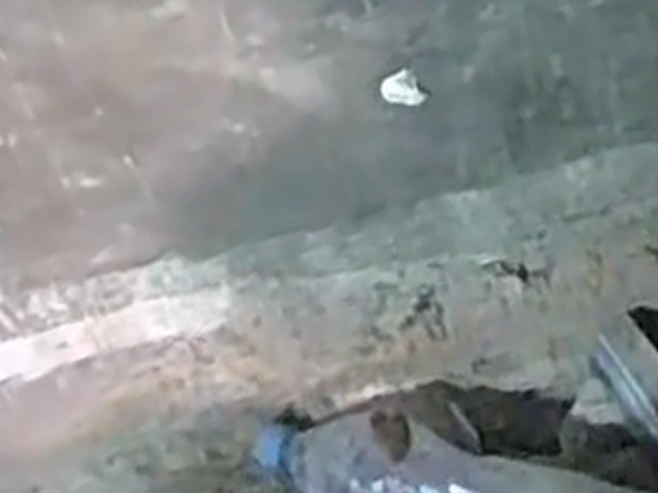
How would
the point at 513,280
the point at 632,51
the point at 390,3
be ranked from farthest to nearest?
the point at 513,280
the point at 632,51
the point at 390,3

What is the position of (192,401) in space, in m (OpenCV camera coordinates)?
(-0.093, 0.106, 1.044)

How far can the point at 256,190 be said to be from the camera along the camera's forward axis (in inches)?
31.68

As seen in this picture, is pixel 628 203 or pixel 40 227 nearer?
pixel 40 227

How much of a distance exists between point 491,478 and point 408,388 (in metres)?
0.119

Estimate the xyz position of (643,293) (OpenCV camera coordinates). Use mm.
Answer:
(227, 34, 1077)

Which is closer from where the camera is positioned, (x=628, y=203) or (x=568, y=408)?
(x=628, y=203)

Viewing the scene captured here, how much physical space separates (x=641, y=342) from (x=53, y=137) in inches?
20.27

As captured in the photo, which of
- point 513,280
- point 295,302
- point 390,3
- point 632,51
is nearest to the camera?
point 390,3

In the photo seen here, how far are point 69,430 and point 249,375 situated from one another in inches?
5.03

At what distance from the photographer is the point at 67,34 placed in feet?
2.180

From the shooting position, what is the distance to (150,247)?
32.48 inches

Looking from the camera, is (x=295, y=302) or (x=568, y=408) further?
(x=568, y=408)

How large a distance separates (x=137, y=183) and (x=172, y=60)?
0.094m

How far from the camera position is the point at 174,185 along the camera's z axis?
2.569ft

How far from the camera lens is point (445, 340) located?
1061 mm

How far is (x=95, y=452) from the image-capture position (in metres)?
1.059

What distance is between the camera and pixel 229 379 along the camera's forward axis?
102.9 cm

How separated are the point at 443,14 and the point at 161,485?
0.519 m

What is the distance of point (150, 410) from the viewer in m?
1.035

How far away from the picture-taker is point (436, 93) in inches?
30.08

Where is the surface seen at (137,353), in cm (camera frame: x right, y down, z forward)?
(-12.2, 6.8, 97.8)

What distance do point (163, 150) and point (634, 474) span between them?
0.514 meters
